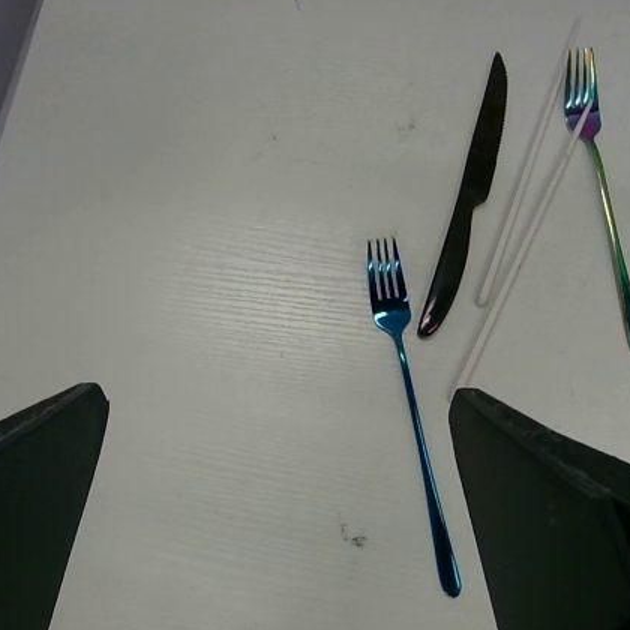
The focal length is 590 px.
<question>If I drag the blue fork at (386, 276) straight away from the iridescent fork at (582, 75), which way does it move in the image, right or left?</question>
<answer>Left.</answer>
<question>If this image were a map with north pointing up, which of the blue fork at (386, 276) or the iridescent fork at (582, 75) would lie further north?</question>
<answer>The iridescent fork.</answer>
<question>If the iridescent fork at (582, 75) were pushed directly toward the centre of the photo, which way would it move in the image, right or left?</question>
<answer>Left.</answer>
